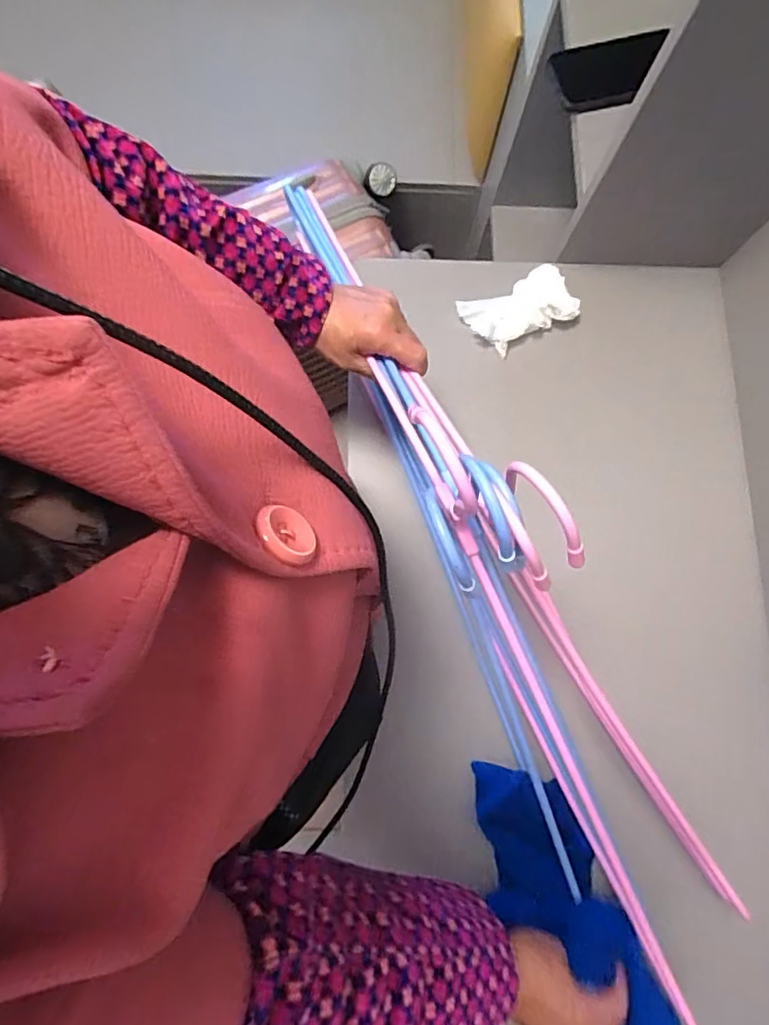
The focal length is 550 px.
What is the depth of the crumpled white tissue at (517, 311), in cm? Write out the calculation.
Endpoints: (468, 328), (564, 278)
Real size ≈ 13.5 cm
Size in pixels = √((564 - 468)² + (328 - 278)²) = 108 px
Distance = focal length × real size / size in pixels = 550 × 13.5 / 108 = 68.8 cm
